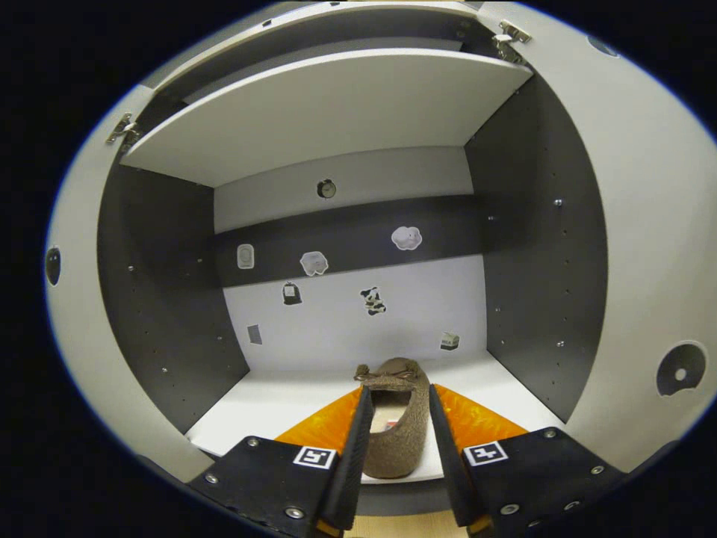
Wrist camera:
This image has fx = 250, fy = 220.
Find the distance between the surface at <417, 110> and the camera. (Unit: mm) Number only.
254
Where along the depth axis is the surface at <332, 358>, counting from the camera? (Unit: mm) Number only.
451
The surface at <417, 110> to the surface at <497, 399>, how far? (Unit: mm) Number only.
486
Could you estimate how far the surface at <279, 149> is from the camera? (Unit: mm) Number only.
343
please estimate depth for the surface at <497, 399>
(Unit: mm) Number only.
260
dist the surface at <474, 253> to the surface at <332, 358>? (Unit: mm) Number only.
361
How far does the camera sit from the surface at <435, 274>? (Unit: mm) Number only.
414
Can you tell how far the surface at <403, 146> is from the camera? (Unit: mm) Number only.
386
